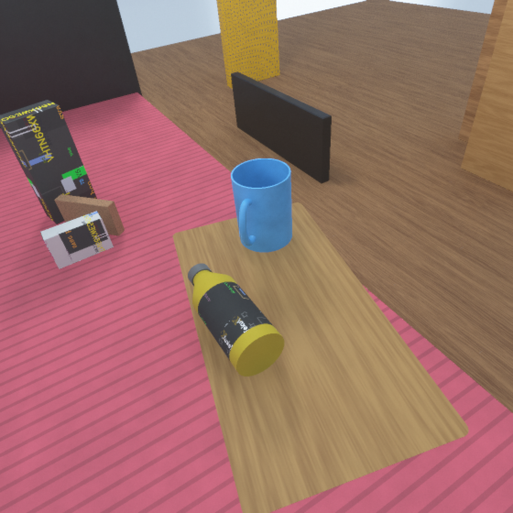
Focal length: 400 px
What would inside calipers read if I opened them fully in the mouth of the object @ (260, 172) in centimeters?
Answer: around 8 cm
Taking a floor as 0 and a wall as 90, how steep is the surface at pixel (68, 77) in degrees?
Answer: around 90°
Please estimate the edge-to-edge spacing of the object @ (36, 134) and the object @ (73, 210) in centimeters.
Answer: around 2 cm
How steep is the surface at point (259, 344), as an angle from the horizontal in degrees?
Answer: around 90°
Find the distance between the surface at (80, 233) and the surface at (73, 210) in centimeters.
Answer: around 8 cm
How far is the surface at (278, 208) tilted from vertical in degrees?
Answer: around 0°
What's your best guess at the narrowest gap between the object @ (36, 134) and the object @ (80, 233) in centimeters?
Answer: around 10 cm
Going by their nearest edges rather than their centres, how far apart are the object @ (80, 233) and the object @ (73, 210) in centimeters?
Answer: around 1 cm
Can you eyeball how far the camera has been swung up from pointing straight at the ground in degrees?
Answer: around 49°
